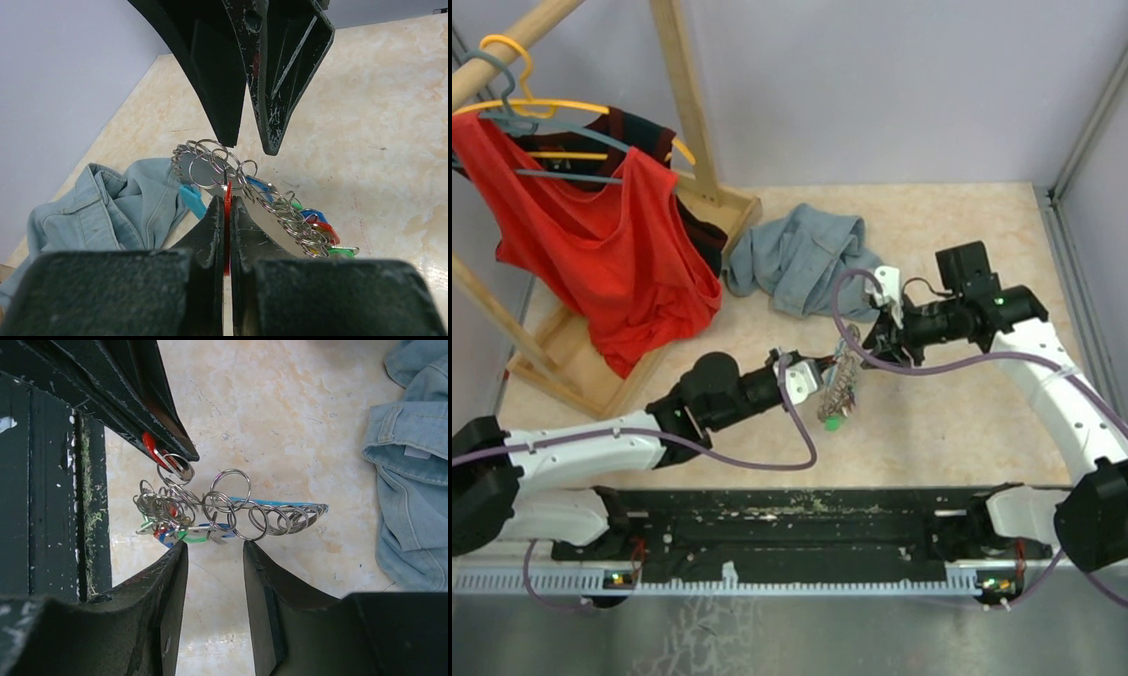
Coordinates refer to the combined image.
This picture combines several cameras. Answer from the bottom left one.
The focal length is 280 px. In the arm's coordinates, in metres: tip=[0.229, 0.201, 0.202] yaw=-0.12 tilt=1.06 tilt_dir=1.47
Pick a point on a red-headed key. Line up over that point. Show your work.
Red-headed key: at (150, 445)
Spot straight below the gripper: (223, 556)
Error right in the image ≈ -0.031 m
Error up in the image ≈ 0.048 m
Image right, in the arm's axes = (cos(yaw), sin(yaw)) = (cos(-0.12), sin(-0.12)) = (0.993, -0.120)
Image up, in the arm's axes = (-sin(yaw), cos(yaw)) = (0.120, 0.993)
Move = error right * image right + error up * image up = -0.031 * (0.993, -0.120) + 0.048 * (0.120, 0.993) = (-0.025, 0.051) m
New position = tip + move = (0.229, 0.201) + (-0.025, 0.051) = (0.204, 0.252) m
Distance to move = sqrt((-0.025)^2 + 0.051^2) = 0.057 m
Lined up to begin with (within 0.02 m)? 0.057 >= 0.02, so no
